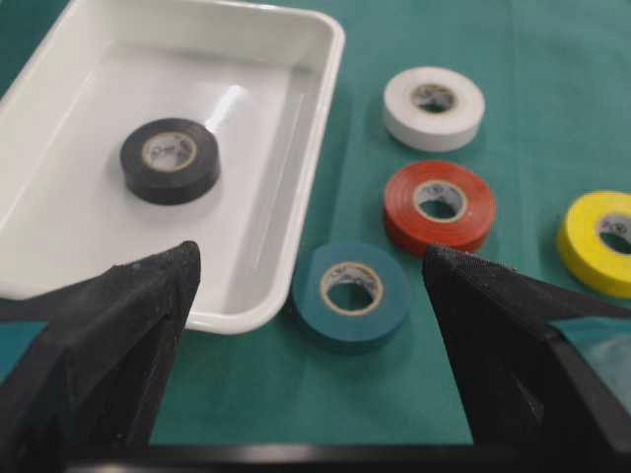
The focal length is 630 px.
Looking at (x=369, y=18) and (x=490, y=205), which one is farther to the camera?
(x=369, y=18)

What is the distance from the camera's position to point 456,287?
140mm

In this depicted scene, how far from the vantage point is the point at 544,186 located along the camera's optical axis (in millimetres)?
448

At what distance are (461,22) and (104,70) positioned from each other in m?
0.32

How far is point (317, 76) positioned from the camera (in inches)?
19.37

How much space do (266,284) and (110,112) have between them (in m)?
0.21

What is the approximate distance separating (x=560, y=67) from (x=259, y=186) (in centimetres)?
28.6

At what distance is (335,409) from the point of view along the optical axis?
0.34 metres

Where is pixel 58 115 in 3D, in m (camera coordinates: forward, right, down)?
(0.472, -0.187, -0.088)

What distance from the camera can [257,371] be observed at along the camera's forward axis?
1.171ft

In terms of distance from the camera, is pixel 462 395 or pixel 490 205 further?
pixel 490 205

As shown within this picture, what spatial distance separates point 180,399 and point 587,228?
0.27m

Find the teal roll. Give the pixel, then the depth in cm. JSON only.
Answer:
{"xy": [352, 295], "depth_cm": 38.7}

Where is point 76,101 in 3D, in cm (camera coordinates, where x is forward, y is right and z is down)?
(48.7, -17.9, -10.1)

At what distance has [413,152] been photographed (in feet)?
1.53

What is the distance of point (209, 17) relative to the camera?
1.669ft

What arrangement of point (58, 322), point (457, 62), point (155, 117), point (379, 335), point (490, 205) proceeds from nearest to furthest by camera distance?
point (58, 322) → point (379, 335) → point (490, 205) → point (155, 117) → point (457, 62)

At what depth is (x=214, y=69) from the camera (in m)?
0.52

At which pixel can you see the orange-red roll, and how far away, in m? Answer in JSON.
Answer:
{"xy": [439, 204], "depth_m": 0.434}

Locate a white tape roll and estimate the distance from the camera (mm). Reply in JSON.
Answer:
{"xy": [434, 105], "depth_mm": 492}
